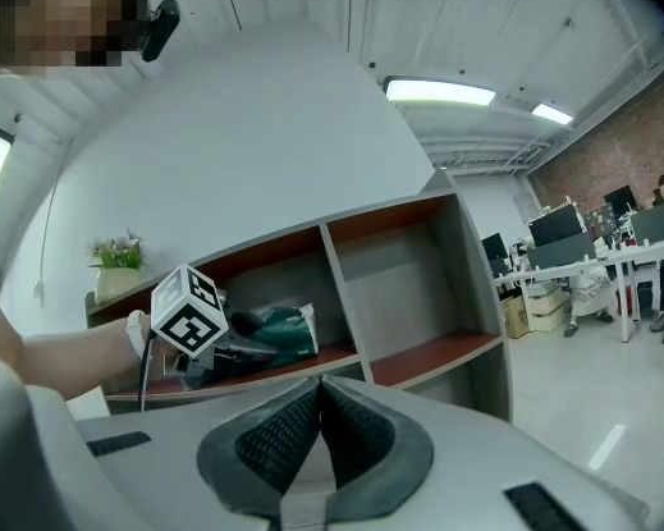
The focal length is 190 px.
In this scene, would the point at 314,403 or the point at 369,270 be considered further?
the point at 369,270

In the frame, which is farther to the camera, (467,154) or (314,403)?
(467,154)

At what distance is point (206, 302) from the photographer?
0.20m

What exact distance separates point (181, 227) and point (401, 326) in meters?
0.61

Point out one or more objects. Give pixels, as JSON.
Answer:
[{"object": "potted plant", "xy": [117, 257]}]

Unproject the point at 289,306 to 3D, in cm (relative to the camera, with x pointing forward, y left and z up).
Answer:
(40.1, 9.0, -8.7)

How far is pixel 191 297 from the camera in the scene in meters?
0.18

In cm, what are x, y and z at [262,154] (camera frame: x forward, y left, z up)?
(48.4, 18.7, 31.0)

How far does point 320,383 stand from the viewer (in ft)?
0.31

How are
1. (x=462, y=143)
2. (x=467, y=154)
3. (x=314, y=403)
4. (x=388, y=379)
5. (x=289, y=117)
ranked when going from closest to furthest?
(x=314, y=403) < (x=388, y=379) < (x=289, y=117) < (x=462, y=143) < (x=467, y=154)

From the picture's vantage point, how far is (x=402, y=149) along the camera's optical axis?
49.0 centimetres

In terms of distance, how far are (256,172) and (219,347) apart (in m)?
0.44

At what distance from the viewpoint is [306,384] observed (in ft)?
0.30

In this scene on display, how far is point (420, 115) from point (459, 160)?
1674 millimetres

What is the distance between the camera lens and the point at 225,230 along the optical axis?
436 mm

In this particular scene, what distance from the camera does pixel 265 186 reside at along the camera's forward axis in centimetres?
46.1

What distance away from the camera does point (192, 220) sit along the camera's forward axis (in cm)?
44.3

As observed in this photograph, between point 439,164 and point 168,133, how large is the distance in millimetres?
3967
